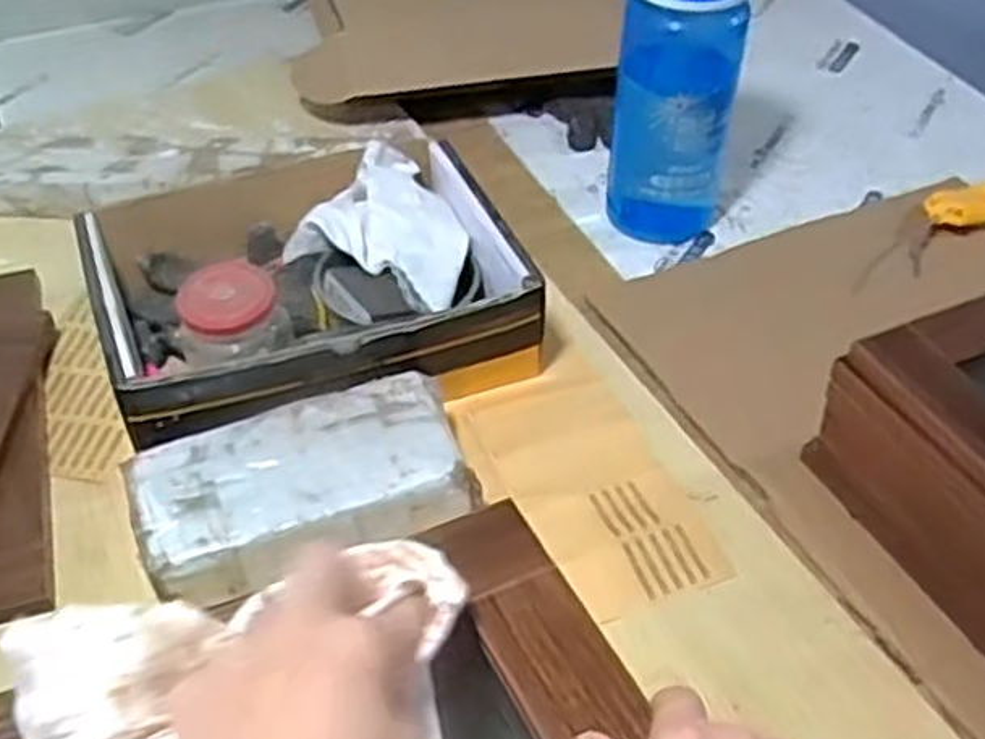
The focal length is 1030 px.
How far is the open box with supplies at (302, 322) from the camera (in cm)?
78.8
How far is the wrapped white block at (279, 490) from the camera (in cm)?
67.8
